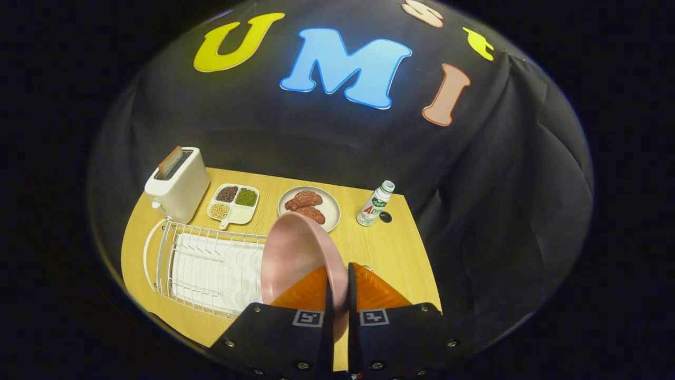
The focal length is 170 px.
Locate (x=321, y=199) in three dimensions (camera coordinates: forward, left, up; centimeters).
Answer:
(58.1, 7.3, -1.1)

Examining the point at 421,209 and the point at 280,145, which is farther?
the point at 421,209

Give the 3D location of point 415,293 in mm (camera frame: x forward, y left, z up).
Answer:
(411, -221, -334)

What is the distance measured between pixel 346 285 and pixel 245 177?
24.74 inches

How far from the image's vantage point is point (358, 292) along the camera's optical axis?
9.3 centimetres

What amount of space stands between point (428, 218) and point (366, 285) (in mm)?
910

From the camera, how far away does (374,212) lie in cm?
51.5

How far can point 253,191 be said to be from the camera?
1.734 feet

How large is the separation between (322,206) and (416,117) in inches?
19.02

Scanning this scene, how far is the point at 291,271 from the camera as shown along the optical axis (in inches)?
8.45

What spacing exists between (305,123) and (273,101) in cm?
13.9

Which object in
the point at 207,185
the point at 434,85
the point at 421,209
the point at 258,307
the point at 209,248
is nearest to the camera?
the point at 258,307

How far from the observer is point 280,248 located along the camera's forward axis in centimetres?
23.1

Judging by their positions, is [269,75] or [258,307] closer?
[258,307]

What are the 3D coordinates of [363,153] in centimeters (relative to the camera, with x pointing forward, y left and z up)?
(60.0, -7.2, 17.9)

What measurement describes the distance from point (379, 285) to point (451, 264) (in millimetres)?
840

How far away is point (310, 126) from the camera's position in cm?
51.2

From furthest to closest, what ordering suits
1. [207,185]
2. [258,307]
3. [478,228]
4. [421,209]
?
[421,209] → [478,228] → [207,185] → [258,307]

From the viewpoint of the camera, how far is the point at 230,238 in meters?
0.394

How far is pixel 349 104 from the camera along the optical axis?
461 mm

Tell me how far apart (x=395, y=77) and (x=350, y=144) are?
0.310 meters

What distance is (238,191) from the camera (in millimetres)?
508

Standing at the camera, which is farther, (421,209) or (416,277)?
(421,209)
